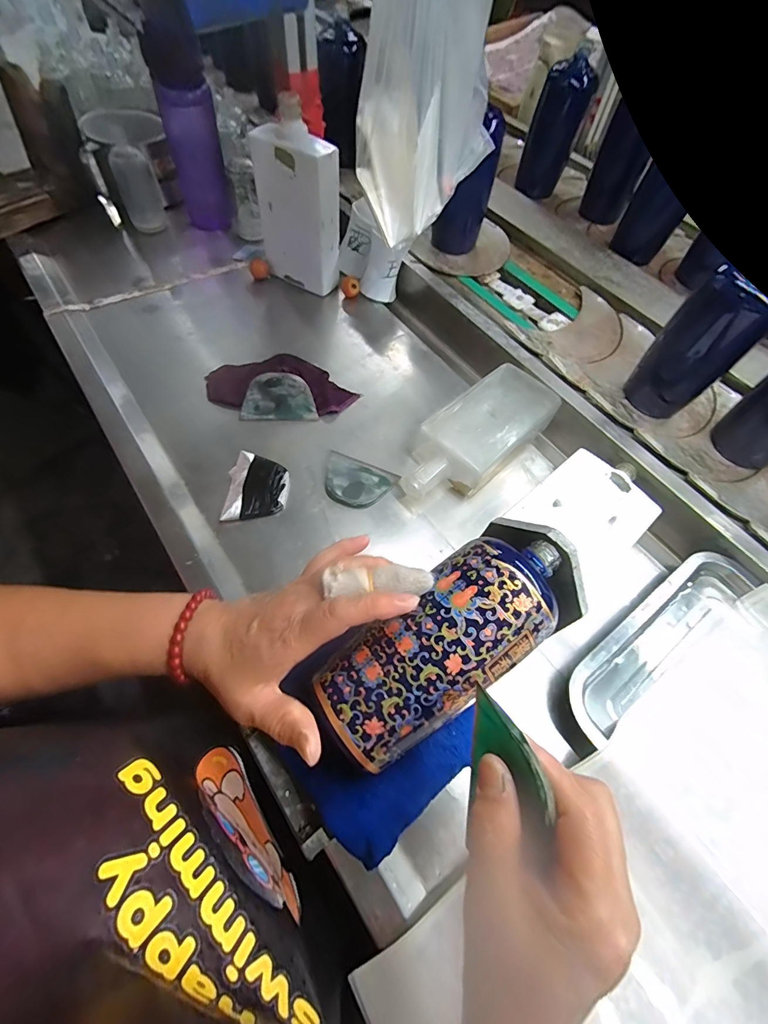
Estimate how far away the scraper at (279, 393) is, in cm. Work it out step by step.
Endpoints: (239, 412), (317, 412)
True size ≈ 9.3 cm
Size in pixels = 317 - 239 = 78 px
Focal length ≈ 410 px
Depth = focal length * true size / size in pixels = 410 * 9.3 / 78 = 48.9 cm
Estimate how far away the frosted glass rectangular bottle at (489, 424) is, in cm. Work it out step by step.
Endpoints: (408, 498), (538, 380)
True size ≈ 20.4 cm
Size in pixels = sqrt((538 - 408)^2 + (498 - 380)^2) = 176 px
Depth = focal length * true size / size in pixels = 410 * 20.4 / 176 = 47.5 cm
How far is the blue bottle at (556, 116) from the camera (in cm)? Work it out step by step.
Endpoints: (584, 52), (525, 196)
True size ≈ 26.8 cm
Size in pixels = sqrt((584 - 525)^2 + (196 - 52)^2) = 156 px
Depth = focal length * true size / size in pixels = 410 * 26.8 / 156 = 70.4 cm
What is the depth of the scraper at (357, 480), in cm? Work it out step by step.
Endpoints: (327, 458), (398, 485)
True size ≈ 8.3 cm
Size in pixels = sqrt((398 - 327)^2 + (485 - 458)^2) = 76 px
Depth = focal length * true size / size in pixels = 410 * 8.3 / 76 = 44.8 cm
